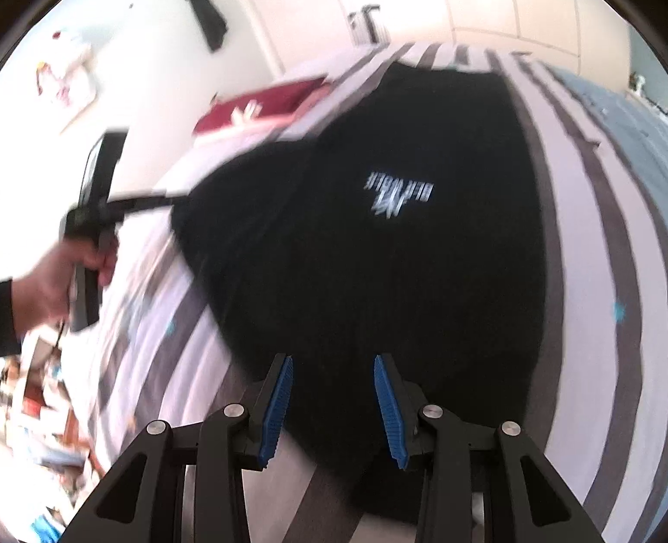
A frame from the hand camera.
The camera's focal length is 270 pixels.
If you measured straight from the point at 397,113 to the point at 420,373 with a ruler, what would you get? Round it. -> It comes to 34 centimetres.
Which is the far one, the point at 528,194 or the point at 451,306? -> My answer is the point at 528,194.
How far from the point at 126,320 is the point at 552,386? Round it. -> Around 42 centimetres.
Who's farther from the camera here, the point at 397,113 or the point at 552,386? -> That's the point at 397,113.
